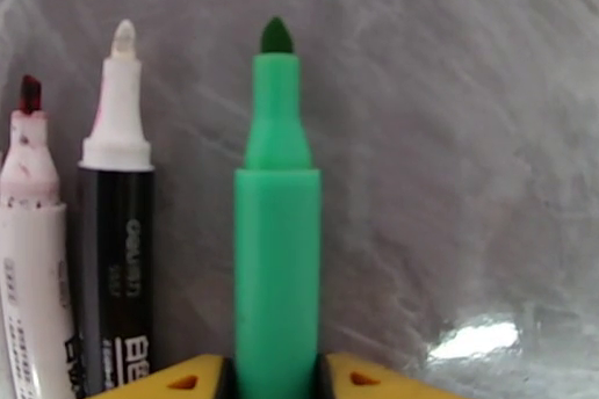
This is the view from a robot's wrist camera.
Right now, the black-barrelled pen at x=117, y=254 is 4.1 centimeters from the gripper tips.
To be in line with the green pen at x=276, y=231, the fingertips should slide 0.2 centimeters left.
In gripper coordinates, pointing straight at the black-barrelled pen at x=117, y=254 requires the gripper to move up.
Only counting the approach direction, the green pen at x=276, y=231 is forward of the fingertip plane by 0.5 centimeters.
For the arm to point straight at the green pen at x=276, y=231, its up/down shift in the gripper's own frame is 3.3 centimeters up.
